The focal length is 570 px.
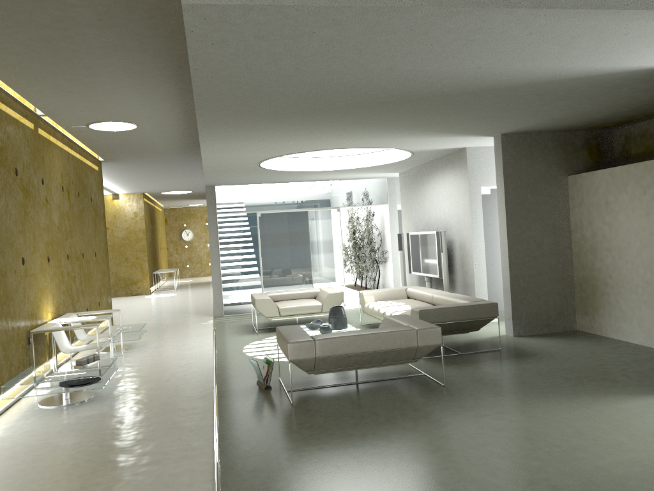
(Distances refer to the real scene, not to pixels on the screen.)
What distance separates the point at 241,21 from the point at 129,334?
688 centimetres

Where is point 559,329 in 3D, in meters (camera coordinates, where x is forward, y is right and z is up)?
(7.68, 3.16, -1.14)

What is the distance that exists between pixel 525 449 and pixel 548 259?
172 inches

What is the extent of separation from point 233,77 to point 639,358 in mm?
4987

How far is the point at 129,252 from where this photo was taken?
18.2 meters

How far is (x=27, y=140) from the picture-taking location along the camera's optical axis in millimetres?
6823

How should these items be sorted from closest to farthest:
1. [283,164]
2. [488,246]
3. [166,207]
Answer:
[488,246] < [283,164] < [166,207]

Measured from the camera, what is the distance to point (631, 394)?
188 inches

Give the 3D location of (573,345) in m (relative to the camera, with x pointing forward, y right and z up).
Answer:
(6.79, 2.95, -1.20)

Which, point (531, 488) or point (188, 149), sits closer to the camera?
point (531, 488)

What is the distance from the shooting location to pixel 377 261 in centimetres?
1302

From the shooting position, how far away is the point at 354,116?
578 cm

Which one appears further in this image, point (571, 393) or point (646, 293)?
point (646, 293)

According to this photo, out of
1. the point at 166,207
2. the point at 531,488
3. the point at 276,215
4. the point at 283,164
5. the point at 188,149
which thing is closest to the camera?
the point at 531,488

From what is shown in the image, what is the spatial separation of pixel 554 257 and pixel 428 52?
4742mm

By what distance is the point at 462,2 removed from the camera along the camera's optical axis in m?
3.10

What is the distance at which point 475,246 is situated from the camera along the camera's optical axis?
8563 mm

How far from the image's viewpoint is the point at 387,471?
11.7ft

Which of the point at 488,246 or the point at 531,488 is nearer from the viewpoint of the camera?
the point at 531,488

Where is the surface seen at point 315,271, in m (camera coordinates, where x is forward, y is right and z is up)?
(12.08, -0.25, -0.55)

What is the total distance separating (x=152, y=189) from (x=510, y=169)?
12692 millimetres

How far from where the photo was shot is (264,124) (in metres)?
5.89

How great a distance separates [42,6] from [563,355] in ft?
19.6
